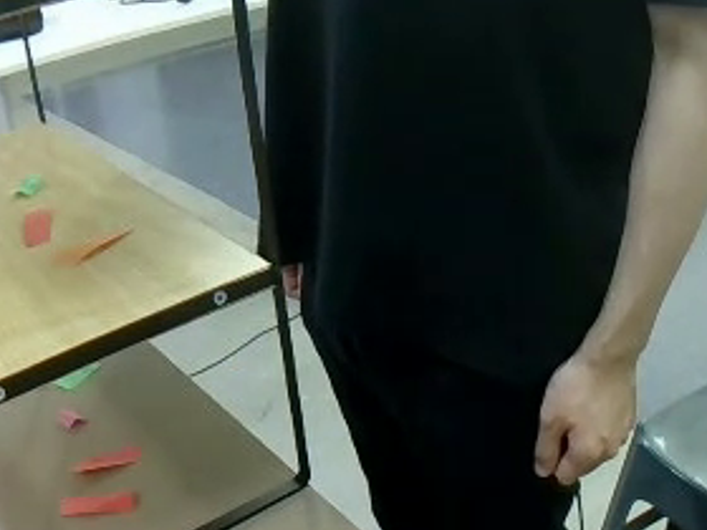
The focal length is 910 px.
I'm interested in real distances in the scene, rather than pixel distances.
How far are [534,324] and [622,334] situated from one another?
6.9 cm

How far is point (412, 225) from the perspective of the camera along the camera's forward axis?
61.8cm

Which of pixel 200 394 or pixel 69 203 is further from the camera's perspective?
pixel 200 394

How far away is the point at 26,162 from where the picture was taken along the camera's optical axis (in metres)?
0.70

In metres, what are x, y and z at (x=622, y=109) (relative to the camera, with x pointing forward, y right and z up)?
(0.549, 0.166, 0.100)

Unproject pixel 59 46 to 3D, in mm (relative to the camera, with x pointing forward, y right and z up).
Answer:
(1841, -621, 477)

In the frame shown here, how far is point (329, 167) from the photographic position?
2.157ft

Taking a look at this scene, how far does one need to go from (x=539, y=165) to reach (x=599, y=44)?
0.09 metres

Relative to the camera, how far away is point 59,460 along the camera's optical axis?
24.44 inches

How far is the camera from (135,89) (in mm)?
4467

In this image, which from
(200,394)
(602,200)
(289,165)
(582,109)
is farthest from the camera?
(289,165)

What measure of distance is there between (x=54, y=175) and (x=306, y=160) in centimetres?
19.8

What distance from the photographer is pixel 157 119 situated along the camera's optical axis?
3.97m

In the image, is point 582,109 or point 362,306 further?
point 362,306

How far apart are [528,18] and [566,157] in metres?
0.10

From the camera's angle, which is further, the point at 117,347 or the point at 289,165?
the point at 289,165

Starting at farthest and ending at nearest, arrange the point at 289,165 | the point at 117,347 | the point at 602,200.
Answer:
the point at 289,165
the point at 602,200
the point at 117,347

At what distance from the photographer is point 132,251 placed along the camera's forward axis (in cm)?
53.8

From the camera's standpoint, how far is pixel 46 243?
0.56 metres

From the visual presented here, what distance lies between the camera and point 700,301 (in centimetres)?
232.0

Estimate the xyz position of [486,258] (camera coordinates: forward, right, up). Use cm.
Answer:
(60.5, 8.8, 0.5)

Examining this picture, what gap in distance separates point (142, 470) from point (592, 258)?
0.34 m

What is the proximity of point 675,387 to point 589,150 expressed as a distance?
158.6 cm
